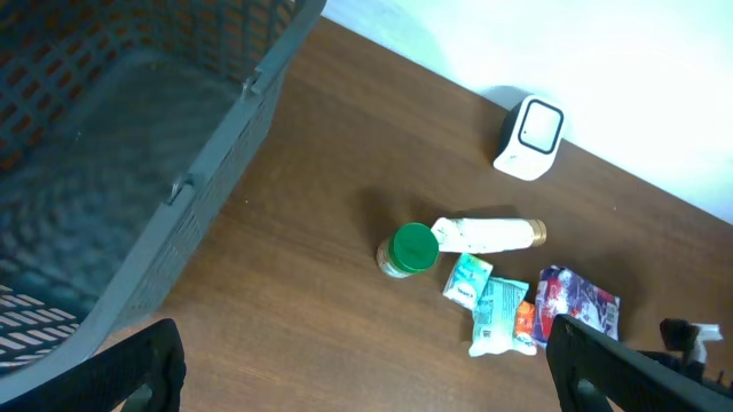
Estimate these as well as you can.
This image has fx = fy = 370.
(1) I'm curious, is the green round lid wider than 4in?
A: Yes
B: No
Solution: B
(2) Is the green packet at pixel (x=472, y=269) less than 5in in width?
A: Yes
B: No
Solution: A
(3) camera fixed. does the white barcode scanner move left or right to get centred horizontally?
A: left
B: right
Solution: A
